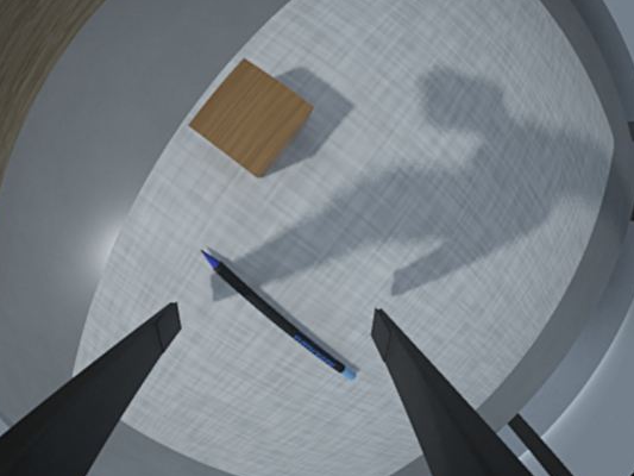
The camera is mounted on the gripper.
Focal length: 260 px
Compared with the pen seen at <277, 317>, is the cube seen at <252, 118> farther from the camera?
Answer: No
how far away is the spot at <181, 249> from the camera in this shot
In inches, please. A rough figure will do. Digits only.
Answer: 6
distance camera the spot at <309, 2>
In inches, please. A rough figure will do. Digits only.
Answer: 5
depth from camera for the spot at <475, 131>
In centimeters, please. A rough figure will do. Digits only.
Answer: 15
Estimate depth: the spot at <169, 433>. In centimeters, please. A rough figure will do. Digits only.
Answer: 18
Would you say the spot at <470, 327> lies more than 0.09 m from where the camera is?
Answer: Yes
